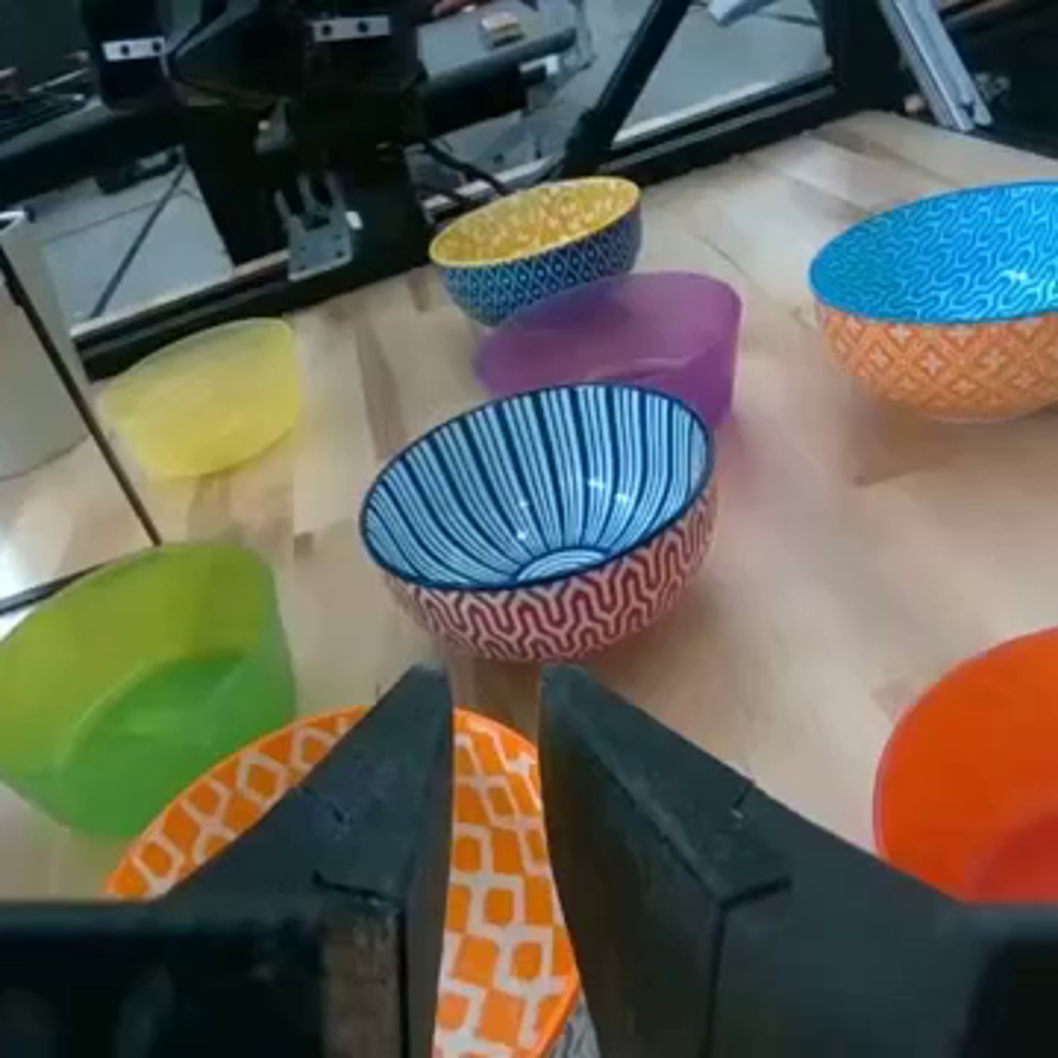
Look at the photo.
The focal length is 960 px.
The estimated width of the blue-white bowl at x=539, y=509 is 12 cm.
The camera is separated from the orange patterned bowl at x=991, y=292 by 39 cm.
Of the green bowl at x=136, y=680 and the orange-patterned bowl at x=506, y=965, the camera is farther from the green bowl.
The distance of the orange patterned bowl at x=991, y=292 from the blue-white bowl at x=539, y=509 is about 22 cm.
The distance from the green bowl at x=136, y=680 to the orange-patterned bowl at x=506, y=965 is 22 cm.
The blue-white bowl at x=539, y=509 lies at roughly 37 cm from the camera.
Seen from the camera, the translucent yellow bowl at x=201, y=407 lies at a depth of 62 cm.
